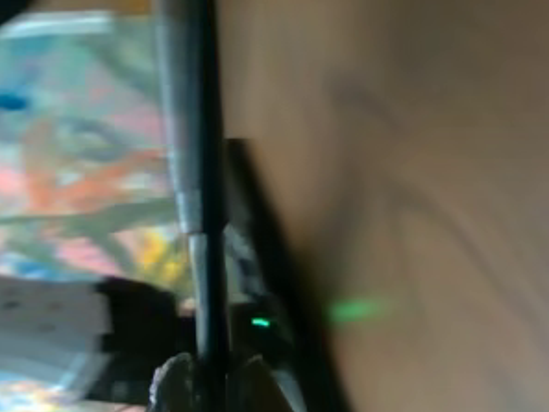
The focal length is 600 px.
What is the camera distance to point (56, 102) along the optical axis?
93.4cm

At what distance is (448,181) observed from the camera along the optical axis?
28.0 cm

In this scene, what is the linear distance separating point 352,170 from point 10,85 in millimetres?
712

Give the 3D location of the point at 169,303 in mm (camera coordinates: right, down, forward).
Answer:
(-80, 73, 449)

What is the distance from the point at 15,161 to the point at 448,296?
0.900m

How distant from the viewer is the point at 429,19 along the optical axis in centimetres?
27.7

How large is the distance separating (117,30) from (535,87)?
75.9 centimetres

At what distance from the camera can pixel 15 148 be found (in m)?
0.984

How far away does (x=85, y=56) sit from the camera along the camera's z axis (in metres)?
0.887

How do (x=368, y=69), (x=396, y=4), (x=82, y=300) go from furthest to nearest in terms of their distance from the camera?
(x=82, y=300) > (x=368, y=69) > (x=396, y=4)

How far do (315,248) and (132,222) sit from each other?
81.2cm

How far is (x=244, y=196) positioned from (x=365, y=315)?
0.197 m

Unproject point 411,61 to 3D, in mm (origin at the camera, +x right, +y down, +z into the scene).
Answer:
(65, -70, 296)

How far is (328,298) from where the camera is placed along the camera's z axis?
16.94 inches

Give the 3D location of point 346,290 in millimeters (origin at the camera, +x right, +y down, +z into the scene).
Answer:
(45, 54, 397)

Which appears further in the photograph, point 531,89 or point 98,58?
point 98,58

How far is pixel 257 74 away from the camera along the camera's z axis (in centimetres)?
53.2

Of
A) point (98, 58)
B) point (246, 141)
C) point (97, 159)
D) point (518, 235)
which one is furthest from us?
point (97, 159)

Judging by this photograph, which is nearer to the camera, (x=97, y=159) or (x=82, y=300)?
(x=82, y=300)

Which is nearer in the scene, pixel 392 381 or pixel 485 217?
pixel 485 217

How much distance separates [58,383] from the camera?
0.388 meters

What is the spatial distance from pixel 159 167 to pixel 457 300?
878mm

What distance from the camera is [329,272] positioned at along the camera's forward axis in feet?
1.383
